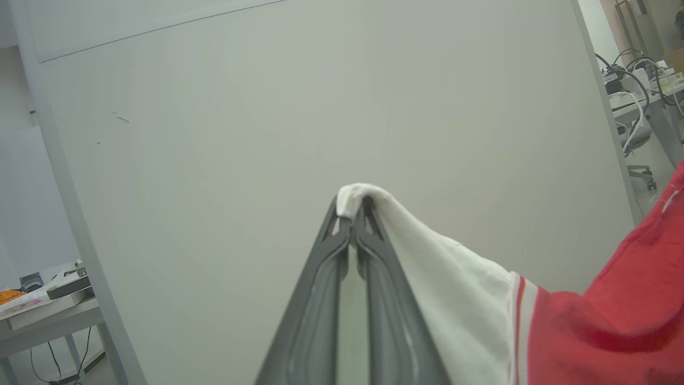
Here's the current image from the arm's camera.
Based on this photo, what's the distance between the plain pale panel @ column 320, row 107 and pixel column 165, row 191, in cm? No need to be exact. -> about 34 cm
is the plain pale panel @ column 320, row 107 further away than 110 cm from cam -> no
Roughly how far is pixel column 583, row 181 from pixel column 506, row 252 in the actual scene, in cm? No need to be exact. -> about 26 cm
Compute the depth of pixel column 506, row 252 in camera coordinates. Measure in cm. No need to be exact. -> about 55 cm
